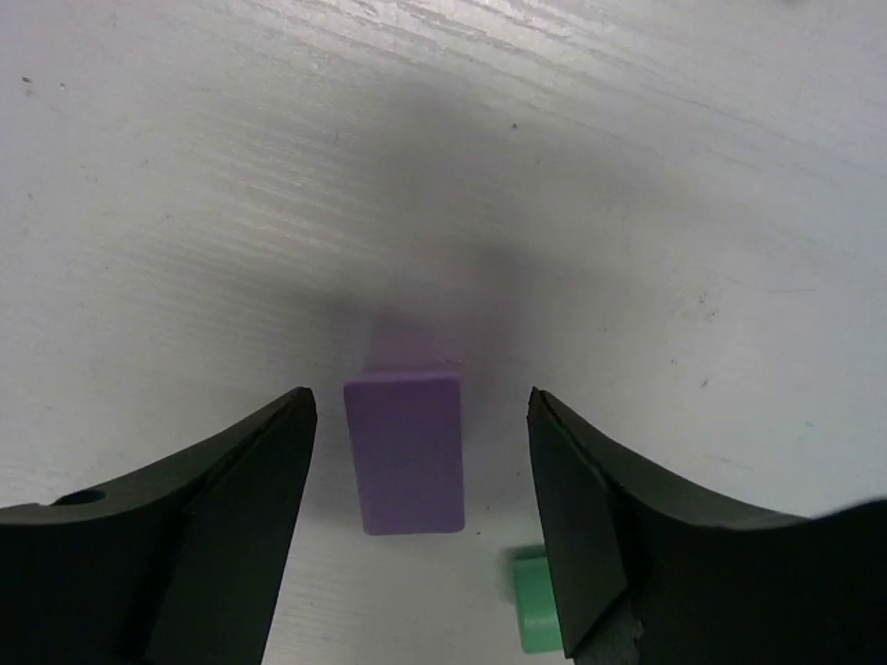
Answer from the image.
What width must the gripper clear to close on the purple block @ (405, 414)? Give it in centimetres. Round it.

around 3 cm

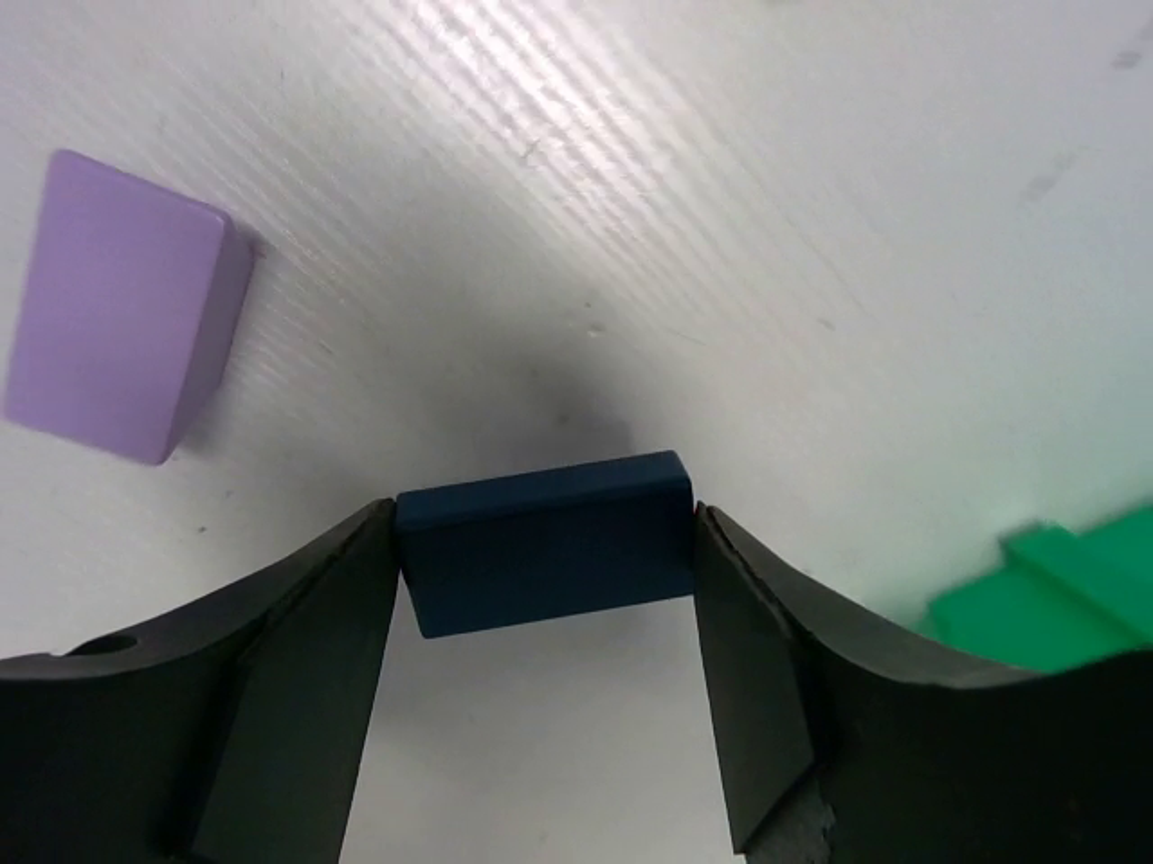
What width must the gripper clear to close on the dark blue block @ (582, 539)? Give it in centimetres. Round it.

around 3 cm

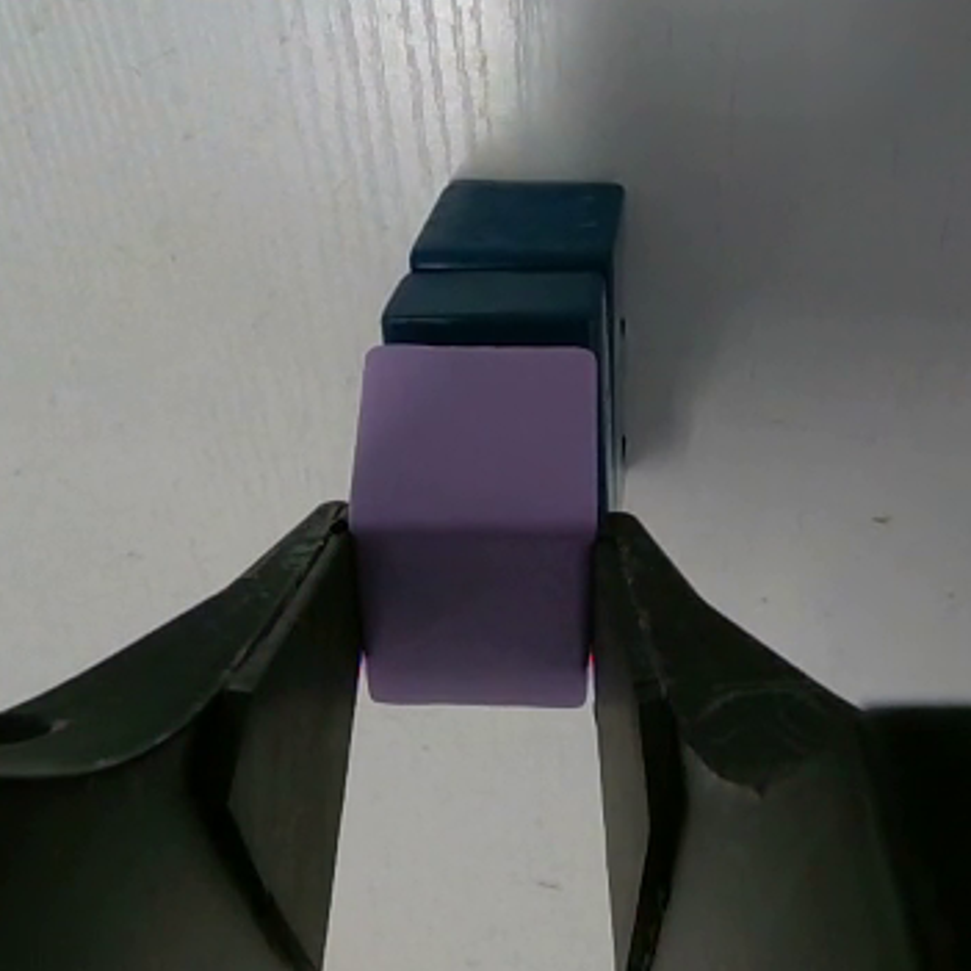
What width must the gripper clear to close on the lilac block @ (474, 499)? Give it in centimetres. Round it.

around 3 cm

